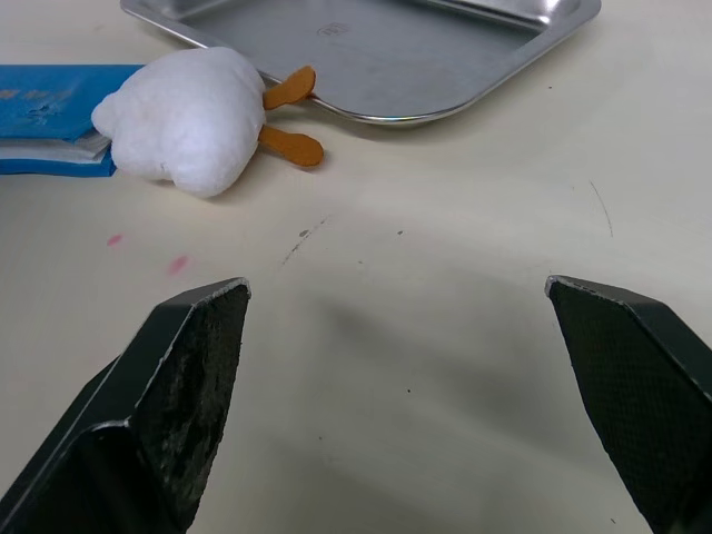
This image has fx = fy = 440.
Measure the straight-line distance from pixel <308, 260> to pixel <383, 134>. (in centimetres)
8.4 centimetres

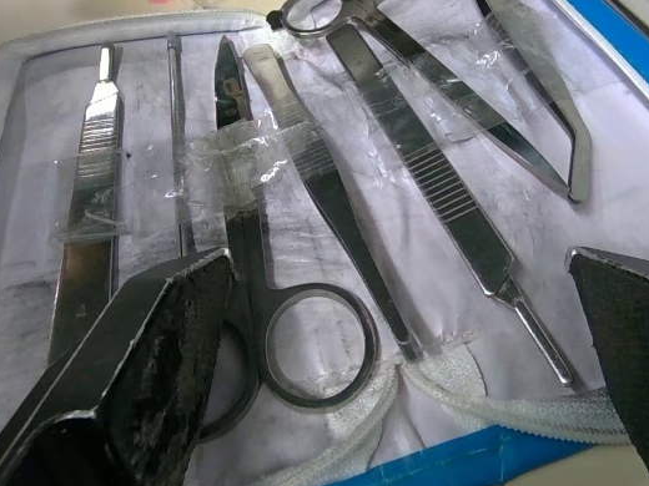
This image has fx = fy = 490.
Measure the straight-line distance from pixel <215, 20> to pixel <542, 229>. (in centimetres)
12.2 centimetres

